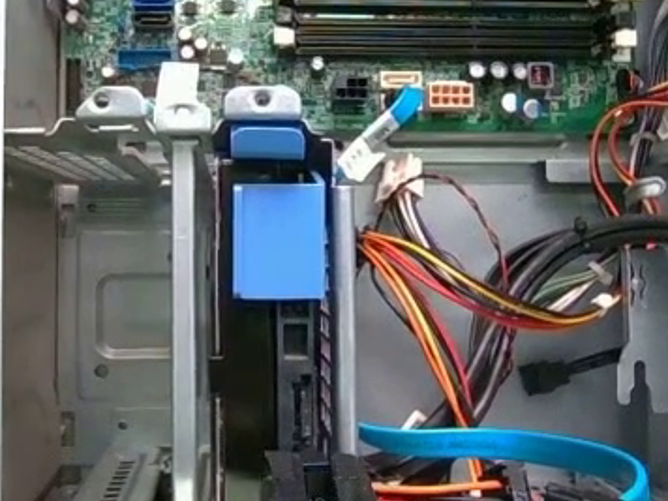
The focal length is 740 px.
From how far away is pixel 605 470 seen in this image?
0.583ft

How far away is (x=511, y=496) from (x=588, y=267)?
16.5 cm

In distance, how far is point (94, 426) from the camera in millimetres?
310

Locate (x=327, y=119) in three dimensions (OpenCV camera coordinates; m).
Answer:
(-0.003, -0.055, 0.309)

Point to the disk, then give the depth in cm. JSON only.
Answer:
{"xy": [278, 304], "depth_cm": 17.1}

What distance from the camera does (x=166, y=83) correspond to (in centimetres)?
24.2

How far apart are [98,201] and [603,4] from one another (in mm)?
229

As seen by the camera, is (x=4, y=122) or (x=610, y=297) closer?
(x=4, y=122)

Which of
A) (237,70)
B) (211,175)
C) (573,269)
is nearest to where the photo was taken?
(211,175)

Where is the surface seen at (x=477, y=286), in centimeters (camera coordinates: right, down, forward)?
(4.8, 1.2, 25.6)

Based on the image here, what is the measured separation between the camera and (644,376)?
28.7 cm

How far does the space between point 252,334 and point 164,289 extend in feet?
0.509

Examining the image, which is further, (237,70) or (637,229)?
(237,70)

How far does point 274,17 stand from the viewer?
28.9 cm

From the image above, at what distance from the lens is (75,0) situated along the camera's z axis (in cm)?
28.3

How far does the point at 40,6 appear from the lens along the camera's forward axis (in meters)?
0.266

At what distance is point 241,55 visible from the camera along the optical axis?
0.298m

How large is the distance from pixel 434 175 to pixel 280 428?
0.177 meters
